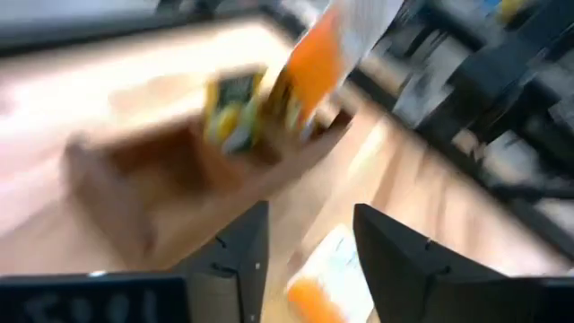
the spot at pixel (24,108) to the spot at pixel (210,15) dist (millimeters) ... 255
range to the spot at pixel (176,19) (millimeters) ... 357
distance camera to the spot at pixel (24,108) (millimeters) ... 214
camera depth of the spot at pixel (210,15) (millimeters) ... 391
the spot at pixel (65,268) z distance from camera (millimeters) ... 166
depth margin the spot at pixel (217,123) over the spot at pixel (214,266) (millimeters) ... 169
